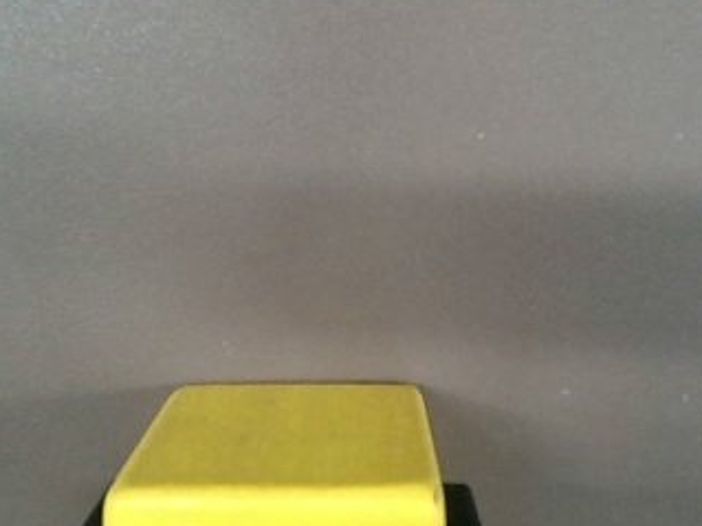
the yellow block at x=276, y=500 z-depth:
4.9 inches
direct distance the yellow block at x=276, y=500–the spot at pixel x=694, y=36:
4.4 inches
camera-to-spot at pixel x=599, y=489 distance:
6.8 inches
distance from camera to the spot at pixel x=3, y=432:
6.8 inches
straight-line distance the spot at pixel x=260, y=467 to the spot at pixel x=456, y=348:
2.1 inches
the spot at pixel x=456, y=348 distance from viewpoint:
6.6 inches
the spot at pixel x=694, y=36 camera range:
6.1 inches
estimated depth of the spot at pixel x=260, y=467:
5.2 inches
